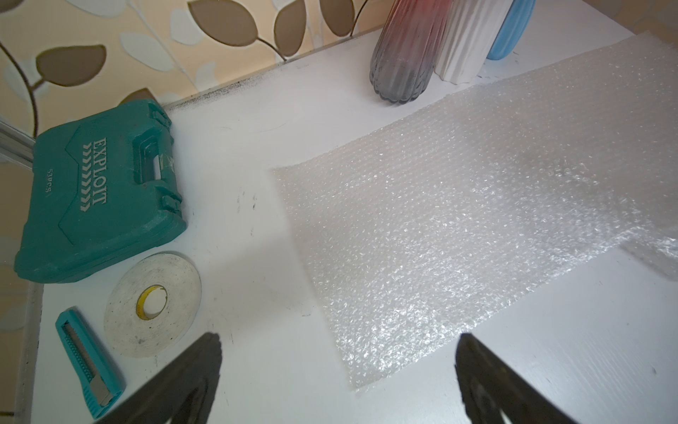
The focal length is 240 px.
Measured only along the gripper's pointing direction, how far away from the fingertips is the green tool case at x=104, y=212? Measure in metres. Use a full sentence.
The forward offset of the green tool case at x=104, y=212 from the gripper's fingertips along the gripper's axis is 0.221 metres.

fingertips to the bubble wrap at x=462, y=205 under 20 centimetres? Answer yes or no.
no

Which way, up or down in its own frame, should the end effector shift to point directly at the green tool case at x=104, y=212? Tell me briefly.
Move down.

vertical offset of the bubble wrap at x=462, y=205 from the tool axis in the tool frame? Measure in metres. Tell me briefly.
Shift 0.061 metres down.

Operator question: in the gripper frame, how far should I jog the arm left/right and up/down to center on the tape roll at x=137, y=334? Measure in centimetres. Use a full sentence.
It's 25.4 centimetres to the left and 17.9 centimetres down in the gripper's frame.

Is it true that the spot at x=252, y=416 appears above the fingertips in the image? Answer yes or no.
No.

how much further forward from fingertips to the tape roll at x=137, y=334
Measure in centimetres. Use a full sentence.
Measured along the approach axis, the fingertips are short of the tape roll at x=137, y=334 by 13.8 centimetres.

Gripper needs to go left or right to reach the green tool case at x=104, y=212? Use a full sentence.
The lateral correction needed for the green tool case at x=104, y=212 is to the left.

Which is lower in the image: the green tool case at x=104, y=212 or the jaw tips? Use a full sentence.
The jaw tips are lower in the image.

